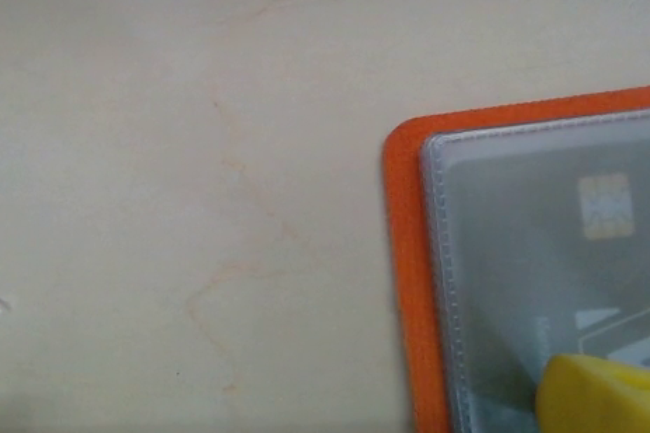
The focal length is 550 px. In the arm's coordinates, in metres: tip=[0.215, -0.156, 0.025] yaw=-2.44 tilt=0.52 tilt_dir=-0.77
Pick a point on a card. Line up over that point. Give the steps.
Card: at (605, 208)
Where the gripper would land: (265, 367)
Gap right in the image: about 0.063 m
Gap up in the image: about 0.029 m
Image right, in the arm's axes = (cos(yaw), sin(yaw)) = (cos(-2.44), sin(-2.44)) = (-0.764, -0.645)
Image up, in the arm's axes = (-sin(yaw), cos(yaw)) = (0.645, -0.764)
Move = gap right * image right + gap up * image up = 0.063 * (-0.764, -0.645) + 0.029 * (0.645, -0.764) = (-0.029, -0.063) m
Target = tip + move = (0.215, -0.156) + (-0.029, -0.063) = (0.186, -0.219) m
Length of the move = sqrt((-0.029)^2 + (-0.063)^2) = 0.069 m
Lined up before the move (within 0.02 m)? 0.069 >= 0.02, so no
